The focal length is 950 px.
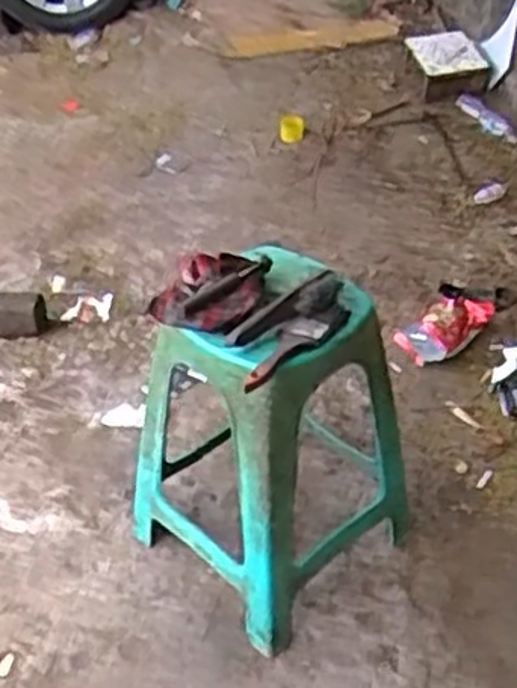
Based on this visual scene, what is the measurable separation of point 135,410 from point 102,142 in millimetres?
1319

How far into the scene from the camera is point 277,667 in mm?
1356

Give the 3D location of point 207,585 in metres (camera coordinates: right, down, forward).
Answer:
(-0.077, 0.371, 1.473)

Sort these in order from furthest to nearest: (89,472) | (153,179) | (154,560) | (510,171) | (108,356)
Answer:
(153,179)
(510,171)
(108,356)
(89,472)
(154,560)

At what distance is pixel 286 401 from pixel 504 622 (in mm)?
522

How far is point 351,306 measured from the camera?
1.273 metres

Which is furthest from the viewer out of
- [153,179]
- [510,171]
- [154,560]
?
[153,179]

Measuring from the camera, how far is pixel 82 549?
5.015ft

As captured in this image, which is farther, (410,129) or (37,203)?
(37,203)

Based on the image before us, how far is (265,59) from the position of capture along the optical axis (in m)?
2.710

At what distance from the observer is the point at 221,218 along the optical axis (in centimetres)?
264.6

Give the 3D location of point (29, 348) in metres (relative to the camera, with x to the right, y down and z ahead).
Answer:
(-0.471, 0.008, 1.985)

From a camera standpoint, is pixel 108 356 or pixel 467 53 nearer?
pixel 108 356

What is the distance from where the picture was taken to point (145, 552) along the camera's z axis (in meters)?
1.509

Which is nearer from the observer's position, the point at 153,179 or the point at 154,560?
the point at 154,560

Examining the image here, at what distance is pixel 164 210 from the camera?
9.093ft

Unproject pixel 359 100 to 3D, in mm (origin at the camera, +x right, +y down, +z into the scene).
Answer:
(278, -673, 2586)

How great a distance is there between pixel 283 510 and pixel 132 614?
323mm

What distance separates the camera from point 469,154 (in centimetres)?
248.0

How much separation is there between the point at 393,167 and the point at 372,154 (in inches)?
4.66

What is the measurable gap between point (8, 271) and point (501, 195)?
1176mm

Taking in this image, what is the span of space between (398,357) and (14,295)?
88.4cm

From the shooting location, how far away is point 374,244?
2.153 meters
